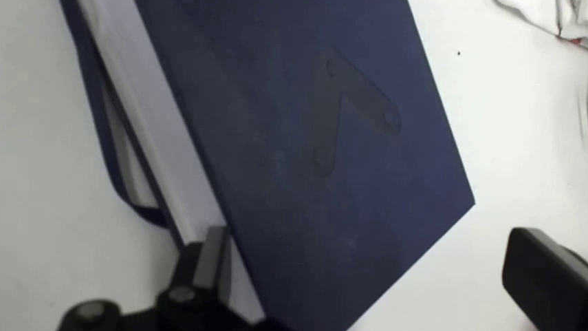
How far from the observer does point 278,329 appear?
96mm

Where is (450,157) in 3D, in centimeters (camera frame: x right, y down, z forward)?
(6.9, -0.3, 22.8)

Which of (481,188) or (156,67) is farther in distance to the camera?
(481,188)

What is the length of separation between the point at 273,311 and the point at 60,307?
0.236 feet

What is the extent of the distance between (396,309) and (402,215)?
2.66 inches

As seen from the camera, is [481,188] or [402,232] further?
[481,188]

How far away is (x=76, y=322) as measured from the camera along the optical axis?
101mm

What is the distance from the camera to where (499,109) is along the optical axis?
30.6cm

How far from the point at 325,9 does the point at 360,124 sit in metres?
0.044

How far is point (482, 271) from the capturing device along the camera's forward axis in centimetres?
28.5

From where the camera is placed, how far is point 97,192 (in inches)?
6.92

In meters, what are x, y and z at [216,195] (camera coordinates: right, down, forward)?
(-0.024, 0.009, 0.154)

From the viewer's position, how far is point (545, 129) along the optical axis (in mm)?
330

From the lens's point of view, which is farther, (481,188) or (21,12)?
(481,188)

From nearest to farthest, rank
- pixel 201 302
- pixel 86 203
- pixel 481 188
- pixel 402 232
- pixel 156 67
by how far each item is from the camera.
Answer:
pixel 201 302
pixel 156 67
pixel 86 203
pixel 402 232
pixel 481 188

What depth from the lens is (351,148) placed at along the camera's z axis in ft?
0.623

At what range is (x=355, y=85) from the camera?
19.4 cm

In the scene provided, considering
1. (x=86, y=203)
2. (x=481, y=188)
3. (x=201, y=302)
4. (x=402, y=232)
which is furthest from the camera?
(x=481, y=188)

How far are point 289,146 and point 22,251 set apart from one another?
9.5 cm

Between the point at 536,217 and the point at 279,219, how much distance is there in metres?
0.215

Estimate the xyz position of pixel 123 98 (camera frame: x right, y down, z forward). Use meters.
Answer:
(-0.055, -0.021, 0.160)

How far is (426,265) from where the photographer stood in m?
0.262

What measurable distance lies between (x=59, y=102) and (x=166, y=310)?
0.321 feet
